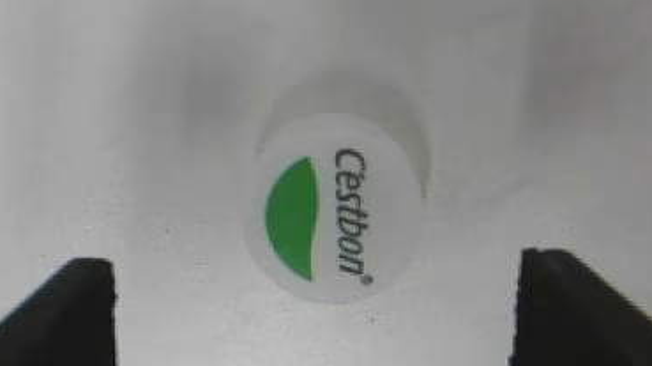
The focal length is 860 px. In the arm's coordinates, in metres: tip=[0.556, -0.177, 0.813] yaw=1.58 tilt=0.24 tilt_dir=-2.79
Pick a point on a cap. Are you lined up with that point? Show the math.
Cap: pixel (336, 205)
Spot straight below the gripper: (325, 265)
Error right in the picture ≈ 0.001 m
Error up in the picture ≈ 0.010 m
Picture right, in the arm's axes = (cos(yaw), sin(yaw)) = (cos(1.58), sin(1.58)) = (-0.009, 1.000)
Picture up, in the arm's axes = (-sin(yaw), cos(yaw)) = (-1.000, -0.009)
Move = error right × picture right + error up × picture up = 0.001 × (-0.009, 1.000) + 0.010 × (-1.000, -0.009) = (-0.010, 0.001) m
New position = tip + move = (0.556, -0.177) + (-0.010, 0.001) = (0.546, -0.176) m
Length of the move = √((-0.010)² + 0.001²) = 0.010 m
Lined up (within 0.02 m)? 0.010 < 0.02, so yes
